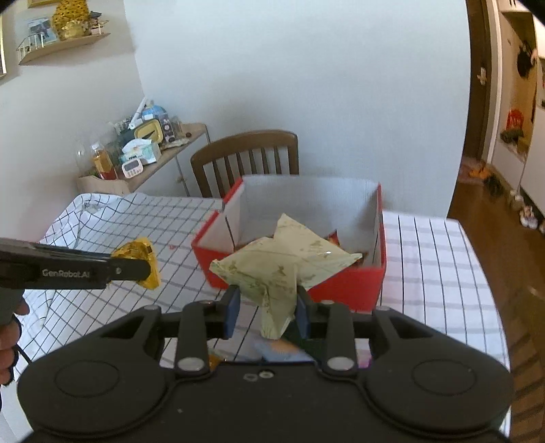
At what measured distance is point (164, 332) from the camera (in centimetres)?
8.4

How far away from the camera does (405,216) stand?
1.672 feet

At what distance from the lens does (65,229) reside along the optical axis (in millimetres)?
639

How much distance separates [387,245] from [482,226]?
5.742ft

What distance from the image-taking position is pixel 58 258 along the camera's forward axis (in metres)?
0.11

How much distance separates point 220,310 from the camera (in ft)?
0.32

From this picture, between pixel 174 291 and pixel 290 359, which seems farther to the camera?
pixel 174 291

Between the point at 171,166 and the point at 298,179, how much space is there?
69.9cm

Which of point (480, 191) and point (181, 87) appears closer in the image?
point (181, 87)

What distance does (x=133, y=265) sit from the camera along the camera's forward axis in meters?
0.18

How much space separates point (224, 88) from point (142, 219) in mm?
775

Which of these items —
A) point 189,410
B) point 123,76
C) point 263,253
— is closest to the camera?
point 189,410

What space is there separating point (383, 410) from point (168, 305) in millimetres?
442

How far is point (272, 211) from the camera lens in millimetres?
547

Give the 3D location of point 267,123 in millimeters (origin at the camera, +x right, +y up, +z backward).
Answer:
(0, 519, -1129)

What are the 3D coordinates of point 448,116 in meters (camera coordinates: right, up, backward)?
(0.808, 0.519, -0.830)

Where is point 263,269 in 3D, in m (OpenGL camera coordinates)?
(-0.002, -0.021, -0.141)

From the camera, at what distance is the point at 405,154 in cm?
102.9

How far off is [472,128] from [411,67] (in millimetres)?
2103

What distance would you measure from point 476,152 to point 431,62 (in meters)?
2.21

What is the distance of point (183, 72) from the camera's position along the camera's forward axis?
3.399 feet

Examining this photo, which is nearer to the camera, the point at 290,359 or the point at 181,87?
the point at 290,359

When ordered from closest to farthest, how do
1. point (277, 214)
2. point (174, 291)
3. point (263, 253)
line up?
1. point (263, 253)
2. point (174, 291)
3. point (277, 214)
